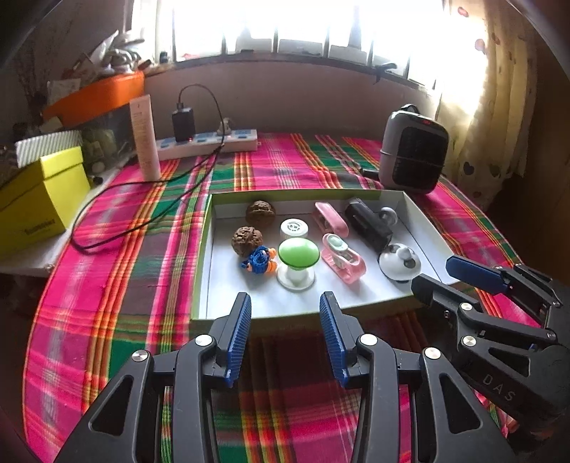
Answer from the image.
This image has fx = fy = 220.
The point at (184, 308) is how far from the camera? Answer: 16.5 cm
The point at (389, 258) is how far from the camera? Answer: 20.0 cm
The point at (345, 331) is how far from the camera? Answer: 8.4 cm
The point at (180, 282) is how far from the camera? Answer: 18.3 cm
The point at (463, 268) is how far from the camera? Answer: 13.0 cm
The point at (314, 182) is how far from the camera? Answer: 32.2 cm
